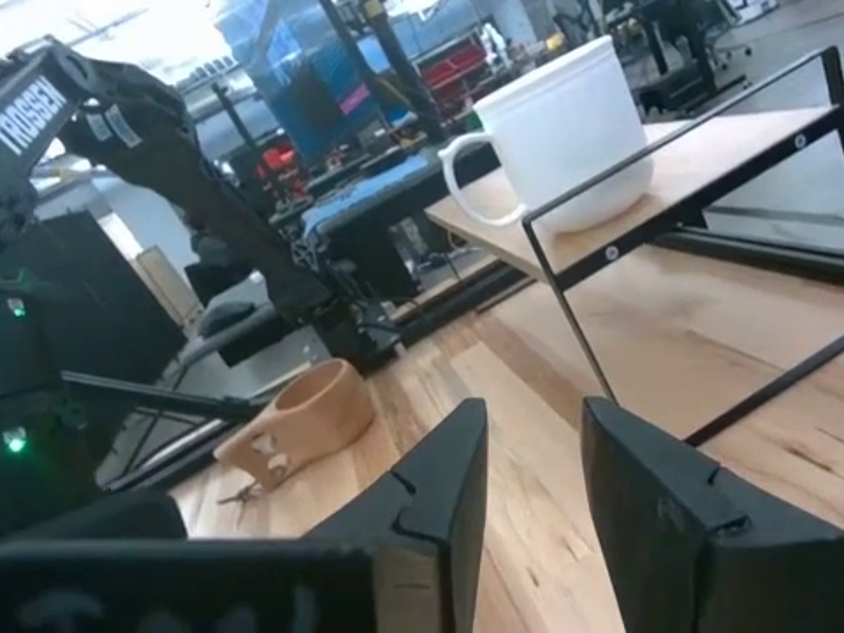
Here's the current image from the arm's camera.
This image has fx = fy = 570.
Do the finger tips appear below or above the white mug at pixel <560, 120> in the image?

below

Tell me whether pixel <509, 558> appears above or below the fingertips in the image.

below

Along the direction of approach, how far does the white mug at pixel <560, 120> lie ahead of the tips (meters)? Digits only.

0.226

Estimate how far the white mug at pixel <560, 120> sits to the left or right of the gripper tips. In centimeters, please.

right by 3.3

